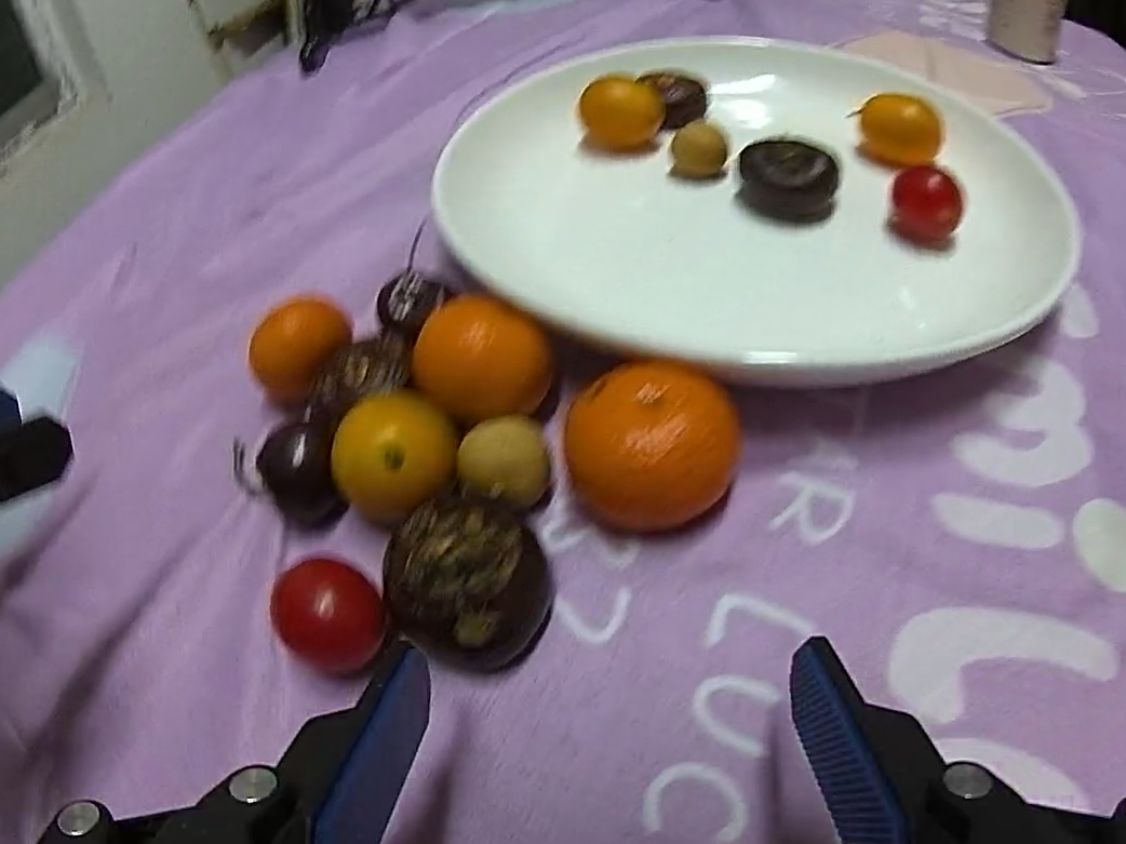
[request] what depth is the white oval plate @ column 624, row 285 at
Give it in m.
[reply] approximately 0.224 m
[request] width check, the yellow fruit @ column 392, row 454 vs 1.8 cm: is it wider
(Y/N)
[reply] Y
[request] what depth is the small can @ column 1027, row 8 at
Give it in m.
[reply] approximately 0.347 m
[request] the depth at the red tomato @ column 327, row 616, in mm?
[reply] approximately 145 mm
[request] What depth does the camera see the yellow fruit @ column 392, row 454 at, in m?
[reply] approximately 0.161 m
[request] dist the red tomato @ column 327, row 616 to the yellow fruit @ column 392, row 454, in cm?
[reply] approximately 4.4 cm
